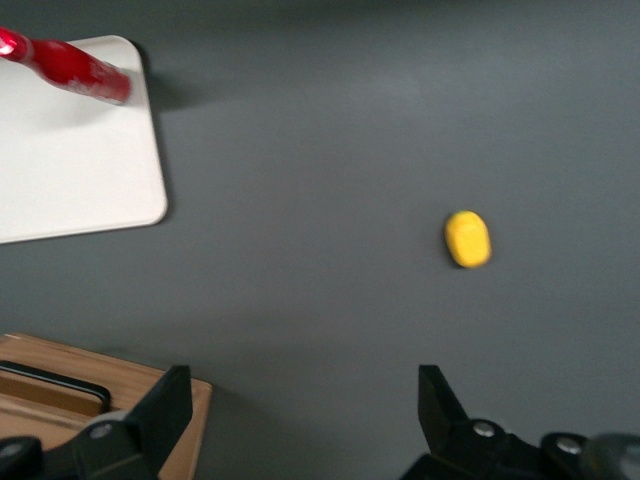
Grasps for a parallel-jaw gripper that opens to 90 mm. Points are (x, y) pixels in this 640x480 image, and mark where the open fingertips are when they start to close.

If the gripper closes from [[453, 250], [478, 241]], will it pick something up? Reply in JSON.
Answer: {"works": false, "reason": "too_narrow"}

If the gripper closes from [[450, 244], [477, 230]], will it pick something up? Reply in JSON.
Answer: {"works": false, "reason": "too_narrow"}

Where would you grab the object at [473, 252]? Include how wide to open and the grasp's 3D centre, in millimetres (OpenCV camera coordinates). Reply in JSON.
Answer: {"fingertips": [[439, 244], [489, 231]], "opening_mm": 74, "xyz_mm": [203, -4, 561]}

